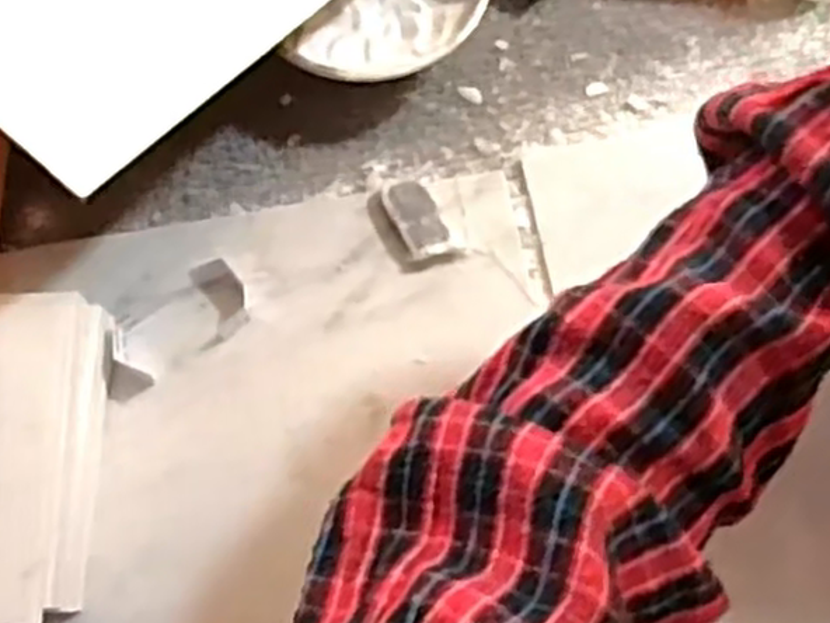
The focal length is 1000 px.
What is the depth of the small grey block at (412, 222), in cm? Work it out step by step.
Edges: (395, 181), (437, 260)
Actual size: about 5.1 cm
Size in pixels = sqrt((437 - 395)^2 + (260 - 181)^2) = 89 px
Distance from the camera = focal length * actual size / size in pixels = 1000 * 5.1 / 89 = 57.3 cm
